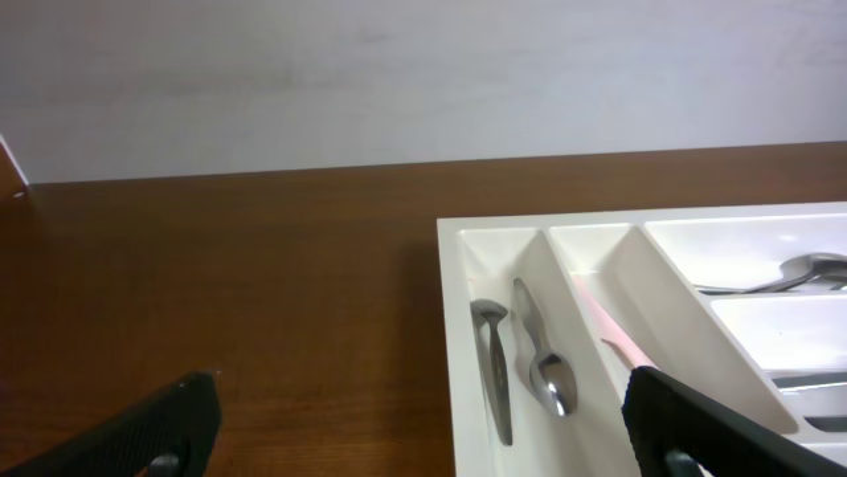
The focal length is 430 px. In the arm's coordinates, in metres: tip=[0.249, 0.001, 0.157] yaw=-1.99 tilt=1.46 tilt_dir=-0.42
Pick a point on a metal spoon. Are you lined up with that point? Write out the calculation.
Metal spoon: at (810, 266)
Going straight down, the gripper lands: below the picture
Error right in the picture ~ 0.332 m
Error up in the picture ~ 0.237 m
Picture right, in the arm's axes = (cos(yaw), sin(yaw)) = (cos(-1.99), sin(-1.99)) = (-0.407, -0.913)
Picture up, in the arm's axes = (-sin(yaw), cos(yaw)) = (0.913, -0.407)
Move = error right * picture right + error up * picture up = 0.332 * (-0.407, -0.913) + 0.237 * (0.913, -0.407) = (0.081, -0.400) m
Target = tip + move = (0.249, 0.001) + (0.081, -0.400) = (0.330, -0.399) m
Distance to move = sqrt(0.081**2 + (-0.400)**2) = 0.408 m
Lined up (within 0.02 m)? 0.408 >= 0.02, so no
